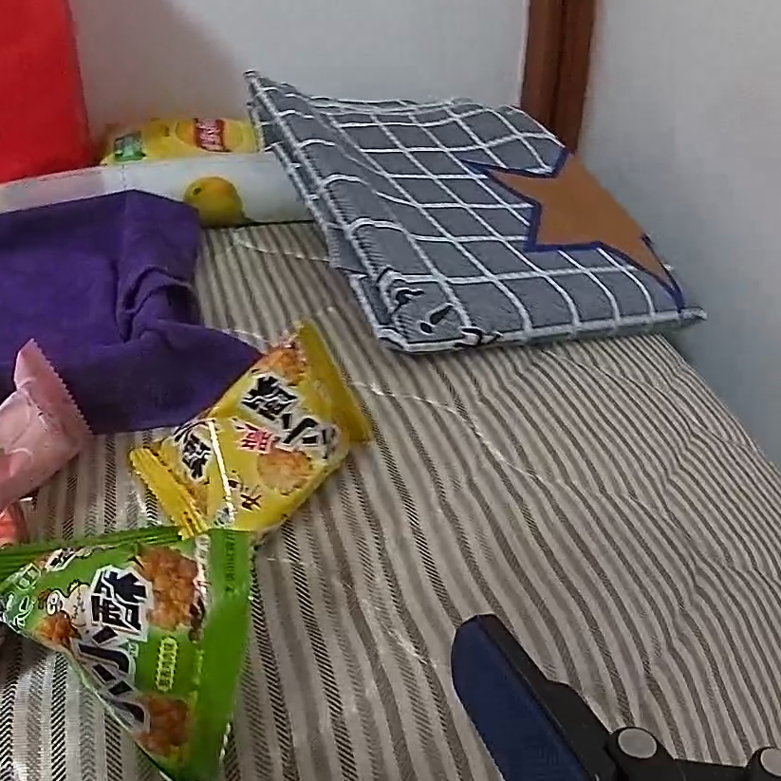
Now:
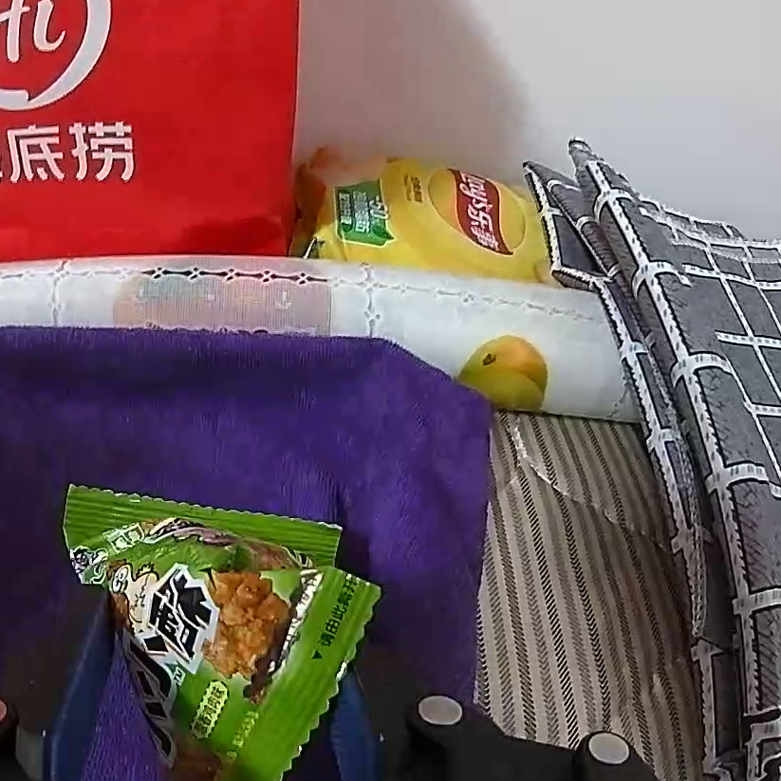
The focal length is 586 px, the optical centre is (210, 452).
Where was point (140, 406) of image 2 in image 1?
[7, 253]
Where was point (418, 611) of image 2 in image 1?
[136, 261]
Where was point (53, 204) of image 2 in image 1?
out of view
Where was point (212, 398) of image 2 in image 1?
[44, 239]
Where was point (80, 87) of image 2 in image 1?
out of view
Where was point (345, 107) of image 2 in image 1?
[122, 96]
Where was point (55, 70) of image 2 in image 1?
out of view
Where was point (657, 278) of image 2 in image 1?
[284, 118]
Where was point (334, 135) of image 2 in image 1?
[119, 115]
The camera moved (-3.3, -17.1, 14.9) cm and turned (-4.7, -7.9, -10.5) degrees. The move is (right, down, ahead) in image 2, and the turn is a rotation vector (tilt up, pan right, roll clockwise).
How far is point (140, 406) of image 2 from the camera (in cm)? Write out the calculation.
Same point in image 1: (7, 253)
Lens distortion: too large to triangulate
Estimated depth ~ 22.7 cm
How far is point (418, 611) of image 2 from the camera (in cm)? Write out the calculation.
Same point in image 1: (136, 261)
Lens distortion: too large to triangulate
Estimated depth ~ 14.5 cm
